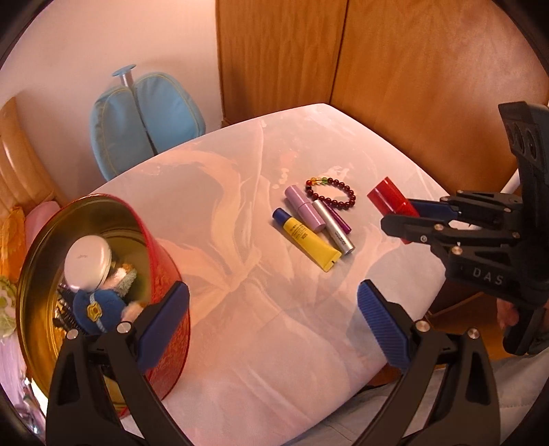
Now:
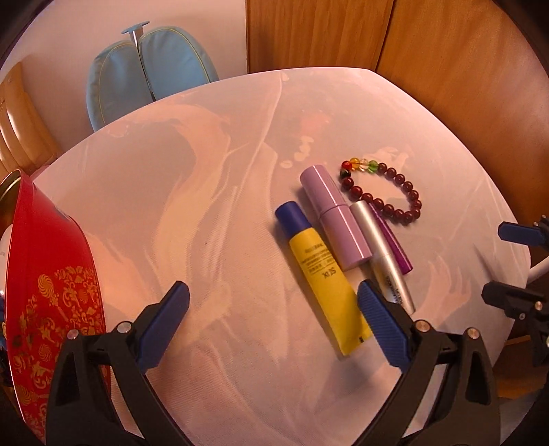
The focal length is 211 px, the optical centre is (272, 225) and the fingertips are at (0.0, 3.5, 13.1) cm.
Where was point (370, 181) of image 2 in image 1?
[323, 189]
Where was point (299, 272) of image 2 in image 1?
[291, 238]
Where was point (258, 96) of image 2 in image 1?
[249, 143]
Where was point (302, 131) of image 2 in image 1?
[281, 165]
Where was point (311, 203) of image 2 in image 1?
[292, 204]
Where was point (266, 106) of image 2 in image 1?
[256, 151]
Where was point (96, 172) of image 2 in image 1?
[147, 200]
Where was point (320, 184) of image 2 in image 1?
[295, 195]
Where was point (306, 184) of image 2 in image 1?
[288, 195]
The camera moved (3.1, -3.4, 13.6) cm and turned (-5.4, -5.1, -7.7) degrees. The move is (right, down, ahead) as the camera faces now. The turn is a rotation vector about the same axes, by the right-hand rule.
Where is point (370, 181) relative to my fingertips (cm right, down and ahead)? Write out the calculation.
Same point in image 1: (323, 189)
Lens distortion: too large to triangulate
Depth ≈ 16.7 cm
Right of the camera ≈ 8.6 cm
Down from the camera ≈ -3.8 cm
Offset = (right, down, depth) - fingertips = (8.6, -3.8, 16.7) - (0.0, 3.5, 13.1) = (8.6, -7.3, 3.6) cm
Would closing now pinch that exact spot? no
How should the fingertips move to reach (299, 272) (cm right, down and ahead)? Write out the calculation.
Same point in image 1: (291, 238)
Lens distortion: small
Without the rotation = (291, 238) rotated by (5.4, 5.1, 7.7) degrees = (309, 222)
Disparity in y = 222 - 272 = -50 px
Pixels from centre = 222 - 225 = -3 px
Depth = (focal length * move down - pixels from centre * move ahead) / disparity = (211 * (-3.4) - (-3) * 13.6) / (-50) = (-717.4 - (-40.8)) / (-50) = -676.6 / (-50) = 13.5 cm
Right of the camera = (x - centre x) * depth / focal length = (299 - 272) * 13.5 / 211 = 1.7 cm
Down from the camera = (y - centre y) * depth / focal length = (272 - 225) * 13.5 / 211 = 3.0 cm
Offset = (right, down, depth) - fingertips = (1.7, 3.0, 13.5) - (0.0, 3.5, 13.1) = (1.7, -0.5, 0.4) cm
Would closing now pinch that exact spot? maybe
